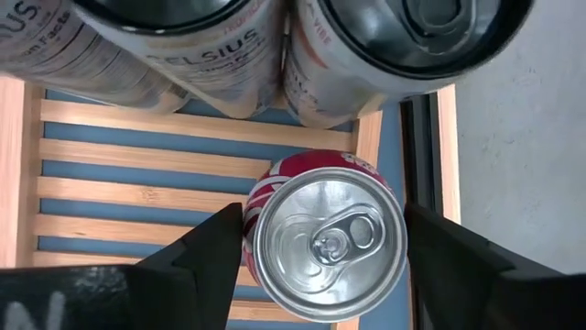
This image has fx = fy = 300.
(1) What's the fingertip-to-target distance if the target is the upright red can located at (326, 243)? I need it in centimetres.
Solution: 1.4 cm
